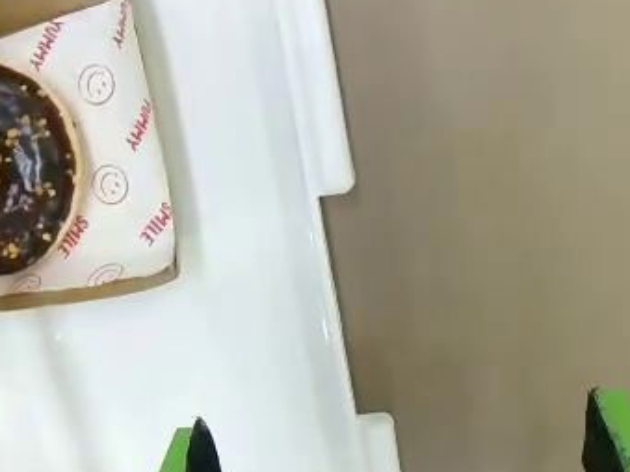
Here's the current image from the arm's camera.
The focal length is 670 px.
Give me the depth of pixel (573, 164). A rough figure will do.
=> It's 11 inches away.
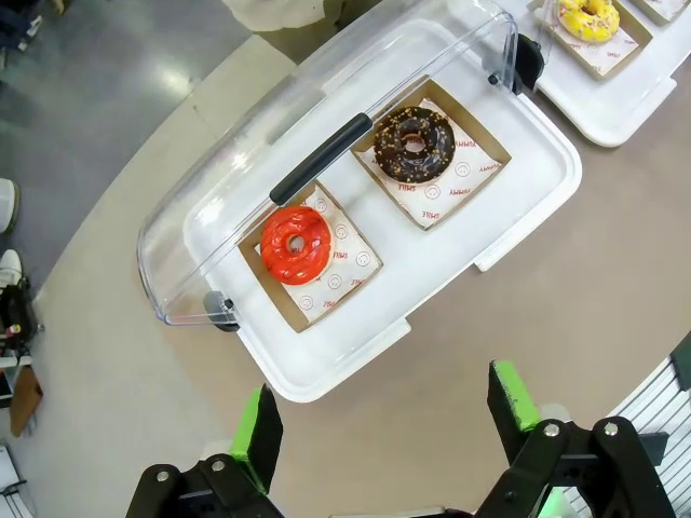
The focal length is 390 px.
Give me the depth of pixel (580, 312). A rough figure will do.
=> It's 16 inches away.
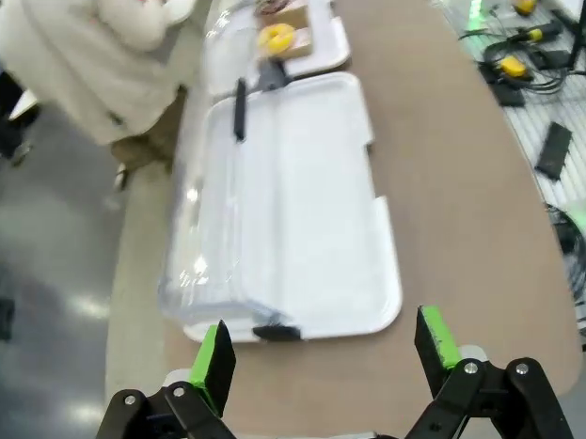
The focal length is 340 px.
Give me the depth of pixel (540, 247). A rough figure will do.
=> It's 15 inches away.
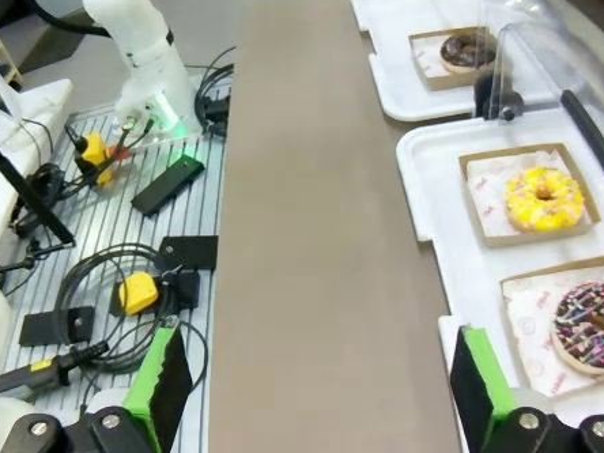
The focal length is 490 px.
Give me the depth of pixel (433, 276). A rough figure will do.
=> It's 21 inches away.
